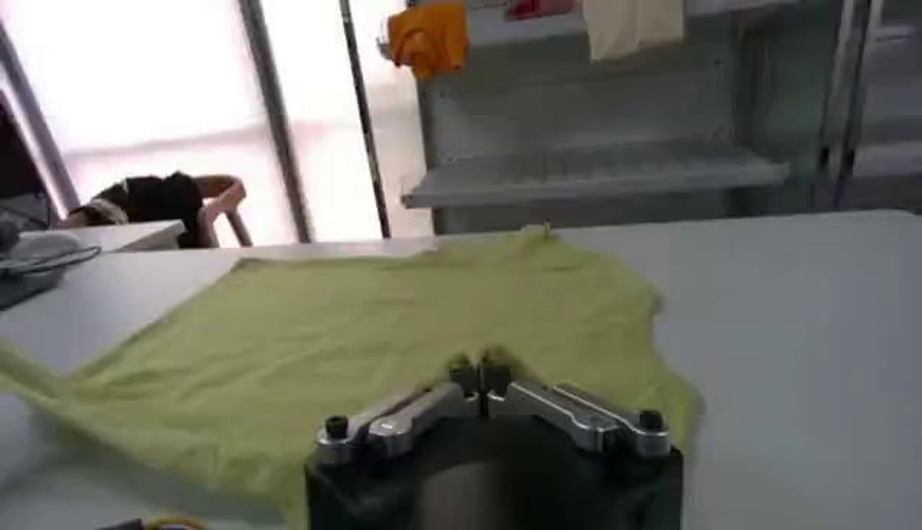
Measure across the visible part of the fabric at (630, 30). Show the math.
Actual span ≈ 19.1 cm
Opposite edges: (588, 30), (683, 30)
Span in the image = 683 - 588 = 95 px
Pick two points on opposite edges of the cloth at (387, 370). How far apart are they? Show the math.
Actual span ≈ 43.3 cm
Opposite edges: (88, 432), (652, 316)
Span in the image = sqrt((652 - 88)^2 + (432 - 316)^2) = 576 px
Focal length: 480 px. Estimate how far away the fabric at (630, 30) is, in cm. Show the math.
Distance = focal length * actual span / span in the image = 480 * 19.1 / 95 = 96.5 cm
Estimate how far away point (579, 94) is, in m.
1.38
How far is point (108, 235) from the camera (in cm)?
95.9
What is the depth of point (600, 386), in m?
0.32
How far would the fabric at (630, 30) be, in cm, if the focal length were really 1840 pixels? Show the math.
Distance = focal length * actual span / span in the image = 1840 * 19.1 / 95 = 369.9 cm
